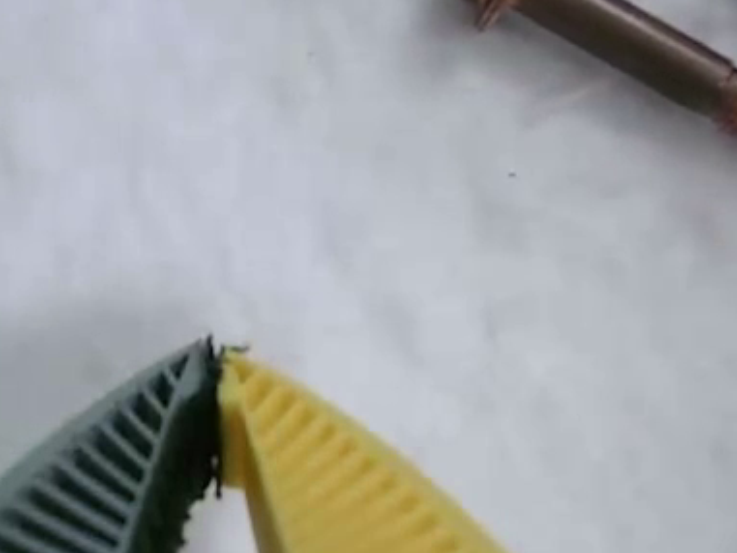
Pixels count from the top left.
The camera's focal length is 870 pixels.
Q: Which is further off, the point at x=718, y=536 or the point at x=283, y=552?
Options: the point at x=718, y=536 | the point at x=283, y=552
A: the point at x=718, y=536
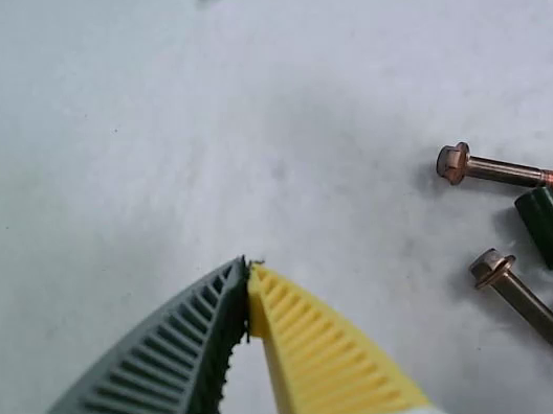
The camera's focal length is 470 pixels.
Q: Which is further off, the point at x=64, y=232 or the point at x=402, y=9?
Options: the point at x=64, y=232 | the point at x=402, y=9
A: the point at x=402, y=9
